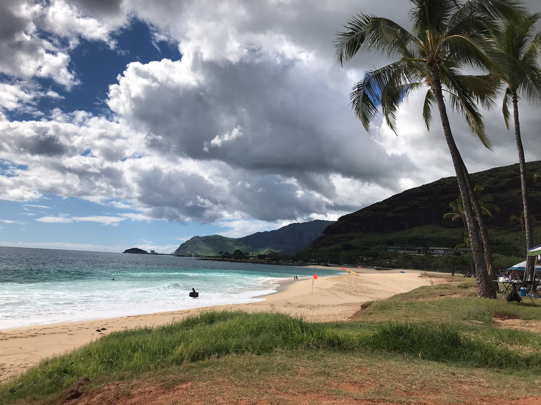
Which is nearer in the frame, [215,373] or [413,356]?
[215,373]

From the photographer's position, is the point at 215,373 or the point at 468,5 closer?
the point at 215,373

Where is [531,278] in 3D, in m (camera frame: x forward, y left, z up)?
(15.65, -12.44, -3.62)

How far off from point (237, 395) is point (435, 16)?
47.7 ft

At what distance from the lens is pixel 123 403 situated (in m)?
3.83

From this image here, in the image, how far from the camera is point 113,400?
400cm

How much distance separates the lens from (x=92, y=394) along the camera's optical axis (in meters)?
4.37

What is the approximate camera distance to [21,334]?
11.0 m

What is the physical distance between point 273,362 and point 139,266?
271 feet

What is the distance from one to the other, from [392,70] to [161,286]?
27073mm

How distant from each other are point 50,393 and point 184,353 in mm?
2004

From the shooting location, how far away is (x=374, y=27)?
12719mm

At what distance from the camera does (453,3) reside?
1262 centimetres

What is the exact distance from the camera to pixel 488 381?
14.4ft

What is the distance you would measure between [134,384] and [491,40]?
14070 mm

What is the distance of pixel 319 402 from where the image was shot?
137 inches

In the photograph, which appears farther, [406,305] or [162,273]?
[162,273]

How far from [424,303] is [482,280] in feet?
8.22

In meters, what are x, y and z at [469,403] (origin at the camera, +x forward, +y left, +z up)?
(3.56, -2.15, -2.18)

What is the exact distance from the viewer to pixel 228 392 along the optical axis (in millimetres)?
3789

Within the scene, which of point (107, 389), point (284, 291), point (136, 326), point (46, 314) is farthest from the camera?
point (284, 291)

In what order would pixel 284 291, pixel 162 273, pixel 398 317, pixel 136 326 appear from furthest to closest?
pixel 162 273, pixel 284 291, pixel 136 326, pixel 398 317

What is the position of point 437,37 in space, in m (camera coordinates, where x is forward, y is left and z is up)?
(12.86, -6.55, 6.47)
